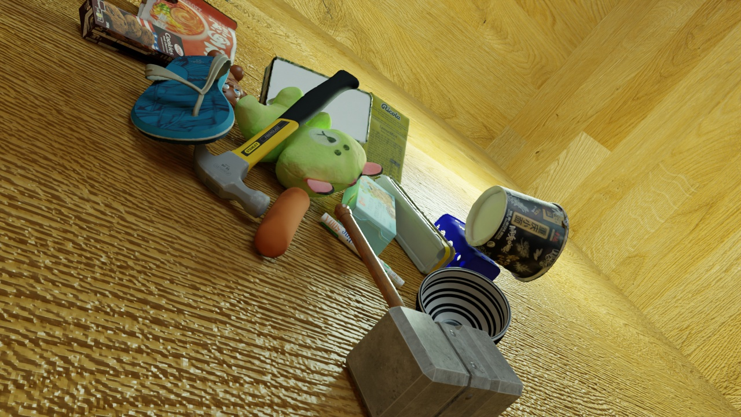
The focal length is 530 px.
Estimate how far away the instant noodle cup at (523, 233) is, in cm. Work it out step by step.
Edges: (477, 199), (558, 257)
Physical span parallel to the image plane ≈ 15.8 cm
Span in the image = √((558 − 477)² + (257 − 199)²) = 100 px
Depth = focal length × physical span ÷ span in the image = 530 × 15.8 ÷ 100 = 83.7 cm
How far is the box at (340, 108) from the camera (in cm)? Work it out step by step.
Edges: (264, 77), (370, 121)
Physical span parallel to the image plane ≈ 20.8 cm
Span in the image = √((370 − 264)² + (121 − 77)²) = 115 px
Depth = focal length × physical span ÷ span in the image = 530 × 20.8 ÷ 115 = 95.9 cm
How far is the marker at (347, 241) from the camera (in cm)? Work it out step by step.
Edges: (321, 215), (402, 286)
Physical span parallel to the image plane ≈ 14.9 cm
Span in the image = √((402 − 321)² + (286 − 215)²) = 108 px
Depth = focal length × physical span ÷ span in the image = 530 × 14.9 ÷ 108 = 73.1 cm
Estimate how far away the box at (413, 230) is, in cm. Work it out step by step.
Edges: (374, 177), (443, 267)
Physical span parallel to the image plane ≈ 19.3 cm
Span in the image = √((443 − 374)² + (267 − 177)²) = 113 px
Depth = focal length × physical span ÷ span in the image = 530 × 19.3 ÷ 113 = 90.5 cm
